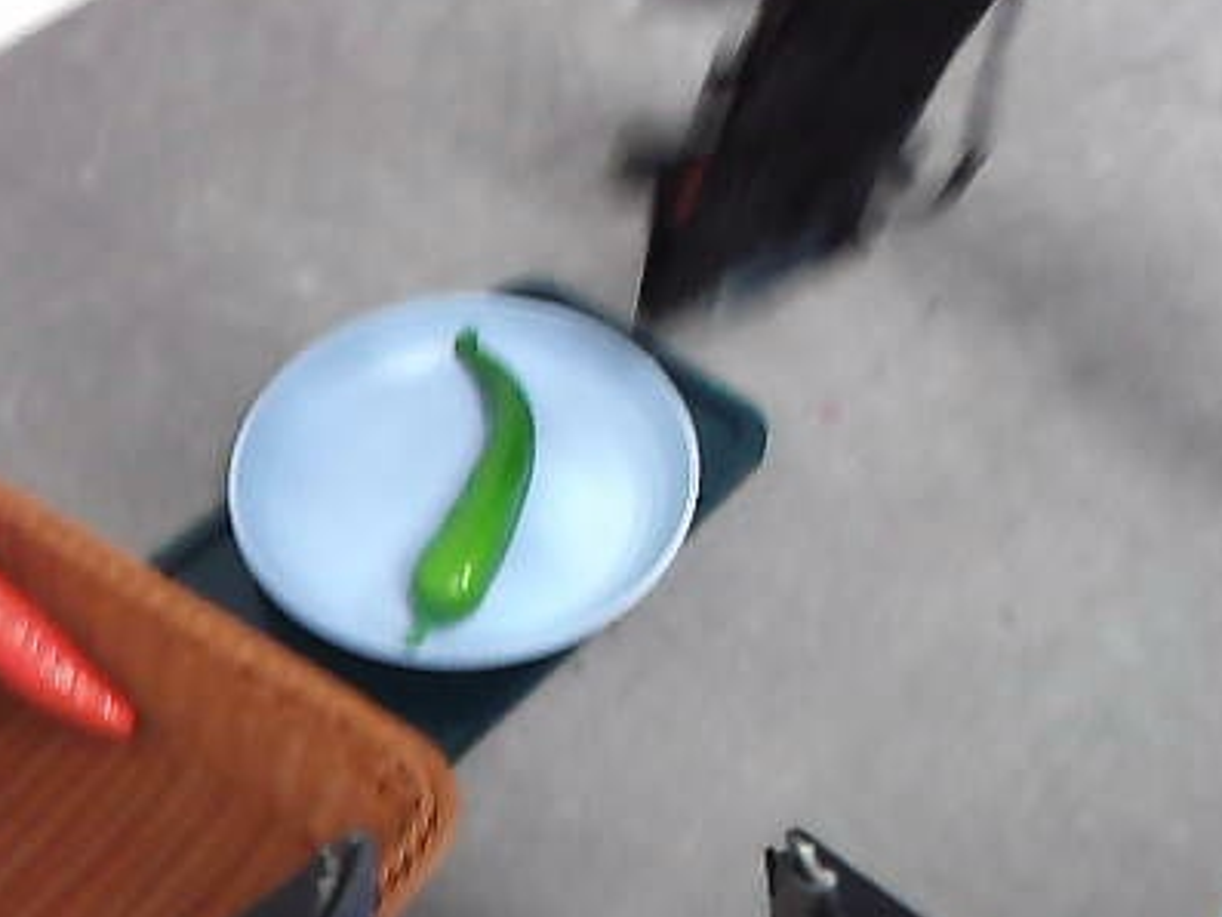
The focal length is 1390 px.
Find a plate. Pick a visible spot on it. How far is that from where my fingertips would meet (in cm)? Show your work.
Where the fingertips would meet: at (576, 881), depth ≈ 13.3 cm
Plate: at (617, 460), depth ≈ 62.5 cm
Ahead = object depth - fingertip depth = 62.5 - 13.3 = 49.2 cm
Right of the fingertips ≈ 1.8 cm
Down from the fingertips ≈ -8.9 cm
Total distance = √(ahead² + right² + down²) = √(49.2² + 1.8² + (-8.9)²) = 50.0 cm
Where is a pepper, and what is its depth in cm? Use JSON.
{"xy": [478, 490], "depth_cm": 58.9}
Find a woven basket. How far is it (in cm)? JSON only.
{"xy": [32, 906], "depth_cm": 50.3}
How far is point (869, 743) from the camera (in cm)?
54.9
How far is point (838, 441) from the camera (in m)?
0.638
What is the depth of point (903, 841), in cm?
52.5
